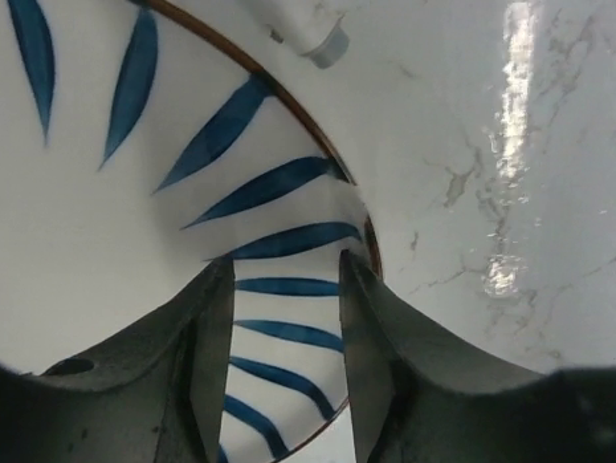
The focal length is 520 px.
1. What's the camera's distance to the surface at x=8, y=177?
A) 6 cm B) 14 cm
B
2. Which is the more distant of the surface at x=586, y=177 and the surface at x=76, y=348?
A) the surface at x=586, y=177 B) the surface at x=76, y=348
B
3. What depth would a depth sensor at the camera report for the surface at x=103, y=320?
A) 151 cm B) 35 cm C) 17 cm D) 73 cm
C
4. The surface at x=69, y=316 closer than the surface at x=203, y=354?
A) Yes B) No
B
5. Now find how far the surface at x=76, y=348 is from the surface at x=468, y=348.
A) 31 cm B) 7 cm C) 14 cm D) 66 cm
C
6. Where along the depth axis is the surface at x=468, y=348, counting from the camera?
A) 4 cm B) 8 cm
B
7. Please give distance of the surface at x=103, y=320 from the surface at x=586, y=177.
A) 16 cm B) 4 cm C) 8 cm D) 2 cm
A
